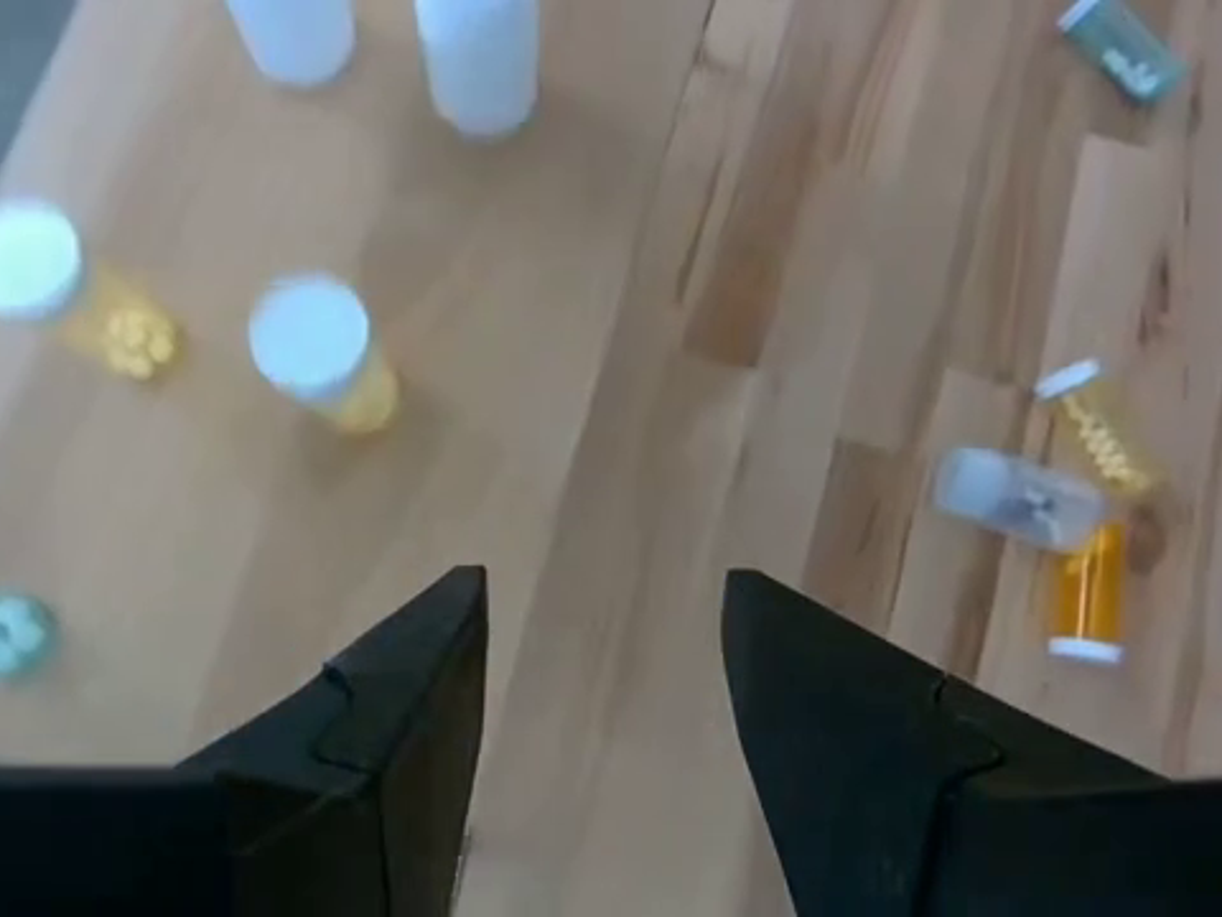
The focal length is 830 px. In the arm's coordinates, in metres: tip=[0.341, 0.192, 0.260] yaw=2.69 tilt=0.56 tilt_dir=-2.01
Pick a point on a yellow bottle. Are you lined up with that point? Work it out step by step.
Yellow bottle: pixel (34, 281)
Going straight down, the gripper lands at: (573, 635)
Gap right in the image ≈ -0.125 m
Gap up in the image ≈ 0.075 m
Image right, in the arm's axes = (cos(yaw), sin(yaw)) = (cos(2.69), sin(2.69)) = (-0.900, 0.436)
Image up, in the arm's axes = (-sin(yaw), cos(yaw)) = (-0.436, -0.900)
Move = gap right × image right + gap up × image up = -0.125 × (-0.900, 0.436) + 0.075 × (-0.436, -0.900) = (0.080, -0.122) m
Goal = tip + move = (0.341, 0.192) + (0.080, -0.122) = (0.421, 0.070) m
Distance to move = √(0.080² + (-0.122)²) = 0.146 m
Lined up (within 0.02 m)? 0.146 ≥ 0.02, so no
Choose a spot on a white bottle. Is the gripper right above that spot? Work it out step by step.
White bottle: pixel (497, 52)
Going straight down, the gripper lands at: (573, 635)
Gap right in the image ≈ -0.024 m
Gap up in the image ≈ 0.152 m
Image right, in the arm's axes = (cos(yaw), sin(yaw)) = (cos(2.69), sin(2.69)) = (-0.900, 0.436)
Image up, in the arm's axes = (-sin(yaw), cos(yaw)) = (-0.436, -0.900)
Move = gap right × image right + gap up × image up = -0.024 × (-0.900, 0.436) + 0.152 × (-0.436, -0.900) = (-0.045, -0.147) m
Goal = tip + move = (0.341, 0.192) + (-0.045, -0.147) = (0.296, 0.045) m
Distance to move = √((-0.045)² + (-0.147)²) = 0.154 m
Lined up (within 0.02 m)? 0.154 ≥ 0.02, so no
